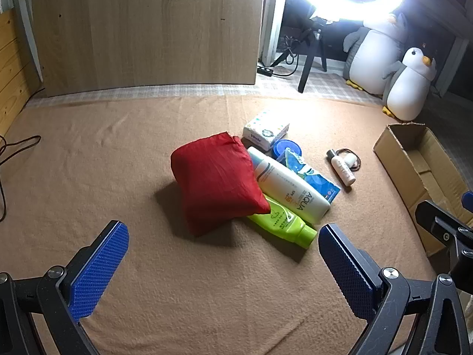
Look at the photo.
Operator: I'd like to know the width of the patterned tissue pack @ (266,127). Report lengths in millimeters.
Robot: 65 mm
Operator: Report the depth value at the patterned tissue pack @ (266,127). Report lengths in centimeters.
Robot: 41.6 cm
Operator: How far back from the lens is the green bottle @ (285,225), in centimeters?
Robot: 30.1 cm
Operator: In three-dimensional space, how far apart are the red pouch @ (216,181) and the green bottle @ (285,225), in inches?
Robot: 4.5 in
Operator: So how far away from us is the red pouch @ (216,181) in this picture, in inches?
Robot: 11.4 in
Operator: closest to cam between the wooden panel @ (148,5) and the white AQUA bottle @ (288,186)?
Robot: the white AQUA bottle
